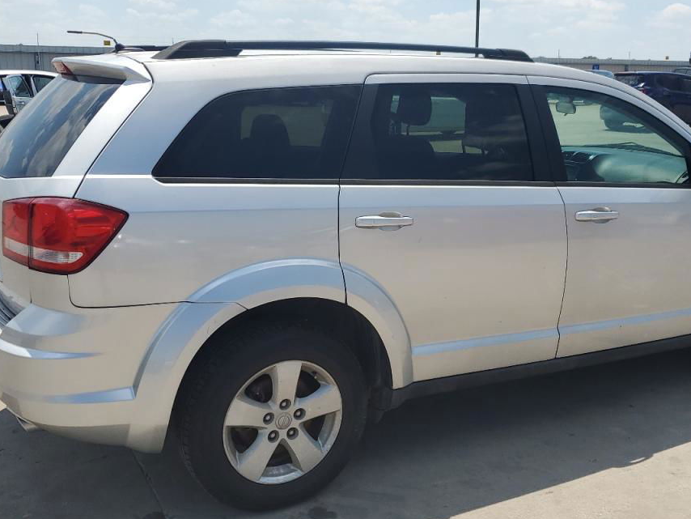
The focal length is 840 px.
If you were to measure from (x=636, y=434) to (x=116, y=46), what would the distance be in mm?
3185

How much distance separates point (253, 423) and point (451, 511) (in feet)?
2.98

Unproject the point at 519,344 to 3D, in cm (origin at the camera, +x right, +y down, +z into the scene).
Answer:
(81, 40, 388)

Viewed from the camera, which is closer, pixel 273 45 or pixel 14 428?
pixel 273 45

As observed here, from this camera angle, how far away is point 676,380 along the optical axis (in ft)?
16.0

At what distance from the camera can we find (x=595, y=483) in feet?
12.0

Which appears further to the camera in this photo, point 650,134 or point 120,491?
point 650,134

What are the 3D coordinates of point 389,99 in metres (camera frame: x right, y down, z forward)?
(0.19, -0.68, 3.57)

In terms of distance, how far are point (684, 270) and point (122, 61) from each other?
291 cm

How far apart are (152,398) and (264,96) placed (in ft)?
4.03

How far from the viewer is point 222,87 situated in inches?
128

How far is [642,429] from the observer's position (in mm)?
4216

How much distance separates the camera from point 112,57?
347cm

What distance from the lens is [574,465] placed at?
3.85 meters

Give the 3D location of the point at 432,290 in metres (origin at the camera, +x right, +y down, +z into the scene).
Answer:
(0.37, 0.13, 3.56)

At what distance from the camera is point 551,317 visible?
3938 mm

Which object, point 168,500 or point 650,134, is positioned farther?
point 650,134

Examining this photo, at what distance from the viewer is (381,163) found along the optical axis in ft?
11.5

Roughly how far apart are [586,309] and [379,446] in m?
1.20

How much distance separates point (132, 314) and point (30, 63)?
50276 mm

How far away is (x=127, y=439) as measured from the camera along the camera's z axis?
3.17 meters
